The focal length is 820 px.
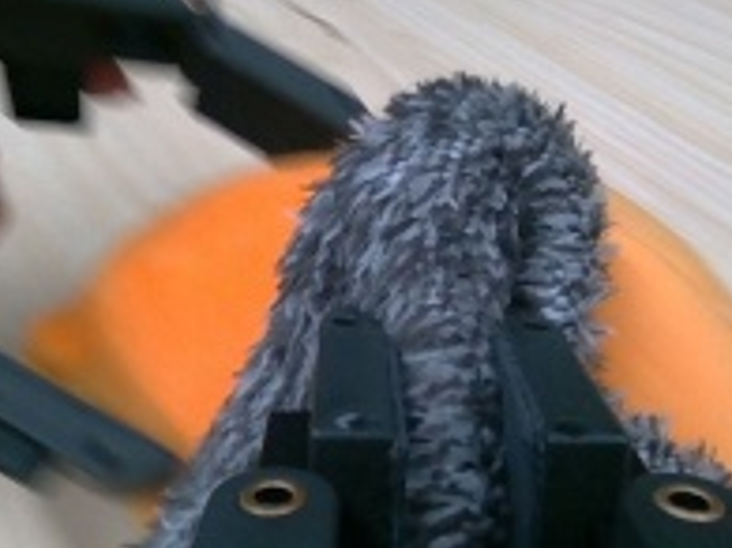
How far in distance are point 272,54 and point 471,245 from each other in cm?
7.8

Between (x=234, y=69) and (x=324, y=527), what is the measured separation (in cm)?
11.3

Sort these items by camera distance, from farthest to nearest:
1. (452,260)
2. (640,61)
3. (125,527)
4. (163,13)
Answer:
(640,61)
(125,527)
(163,13)
(452,260)

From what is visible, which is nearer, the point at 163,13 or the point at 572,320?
the point at 572,320

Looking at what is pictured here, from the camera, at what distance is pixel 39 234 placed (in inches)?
11.55

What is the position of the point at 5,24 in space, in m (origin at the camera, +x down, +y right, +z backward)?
(-0.046, -0.066, -0.150)

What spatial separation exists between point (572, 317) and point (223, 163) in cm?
22.6

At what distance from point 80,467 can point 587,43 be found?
29.7 centimetres

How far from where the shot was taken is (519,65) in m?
0.343

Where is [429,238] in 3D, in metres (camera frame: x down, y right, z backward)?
(-0.004, 0.008, -0.100)

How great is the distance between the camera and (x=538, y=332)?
92mm

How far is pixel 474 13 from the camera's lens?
375mm

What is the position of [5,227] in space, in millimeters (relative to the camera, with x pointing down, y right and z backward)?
(-17, -132, -298)

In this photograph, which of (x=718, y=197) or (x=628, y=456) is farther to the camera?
(x=718, y=197)

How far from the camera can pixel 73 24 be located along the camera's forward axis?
5.93 inches

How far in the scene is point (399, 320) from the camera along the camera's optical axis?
9.4 centimetres

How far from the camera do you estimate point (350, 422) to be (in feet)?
0.240

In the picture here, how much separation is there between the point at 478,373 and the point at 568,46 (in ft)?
0.954

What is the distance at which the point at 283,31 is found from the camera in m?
0.377

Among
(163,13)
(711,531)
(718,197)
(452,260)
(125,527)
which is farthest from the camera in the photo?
(718,197)

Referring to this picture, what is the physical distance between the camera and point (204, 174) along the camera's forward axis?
310 millimetres

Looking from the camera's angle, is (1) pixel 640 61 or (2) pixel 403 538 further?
(1) pixel 640 61
